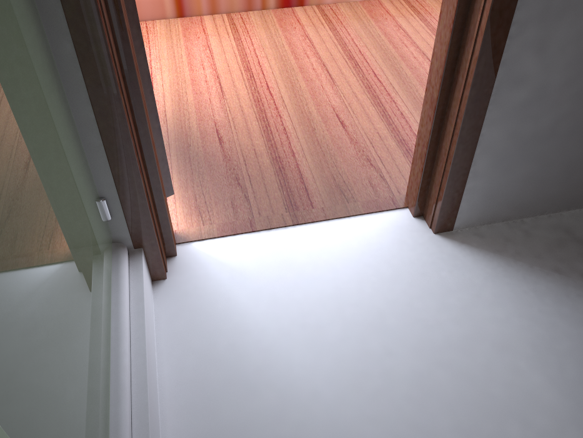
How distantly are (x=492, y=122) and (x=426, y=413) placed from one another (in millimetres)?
694

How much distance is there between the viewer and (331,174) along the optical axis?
1757 mm

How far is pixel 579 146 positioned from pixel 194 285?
42.3 inches

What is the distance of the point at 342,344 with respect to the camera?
1309 millimetres

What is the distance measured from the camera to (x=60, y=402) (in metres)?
0.72

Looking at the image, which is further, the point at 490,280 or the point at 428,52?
the point at 428,52

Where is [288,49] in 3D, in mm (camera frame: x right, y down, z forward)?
(-13, -716, 2350)

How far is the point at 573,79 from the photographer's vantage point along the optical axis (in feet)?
4.25

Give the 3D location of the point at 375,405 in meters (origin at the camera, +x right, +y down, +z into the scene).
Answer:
(0.18, 0.40, 1.20)

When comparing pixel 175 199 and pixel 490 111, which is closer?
pixel 490 111

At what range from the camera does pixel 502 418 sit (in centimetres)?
118

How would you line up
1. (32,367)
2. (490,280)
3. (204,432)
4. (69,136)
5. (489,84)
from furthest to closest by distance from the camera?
(490,280) → (489,84) → (204,432) → (69,136) → (32,367)

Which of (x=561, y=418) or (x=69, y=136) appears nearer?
(x=69, y=136)

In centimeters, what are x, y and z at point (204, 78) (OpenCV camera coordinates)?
(-34, -55, 218)

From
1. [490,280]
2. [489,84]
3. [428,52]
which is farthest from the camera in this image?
[428,52]

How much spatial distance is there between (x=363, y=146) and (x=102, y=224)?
96 centimetres

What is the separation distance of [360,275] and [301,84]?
97cm

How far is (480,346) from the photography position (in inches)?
51.3

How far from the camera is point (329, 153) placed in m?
1.83

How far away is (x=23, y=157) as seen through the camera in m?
0.73

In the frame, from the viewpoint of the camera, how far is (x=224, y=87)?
2.13m

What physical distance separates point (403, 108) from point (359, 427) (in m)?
1.23

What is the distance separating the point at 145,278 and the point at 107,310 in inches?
8.2
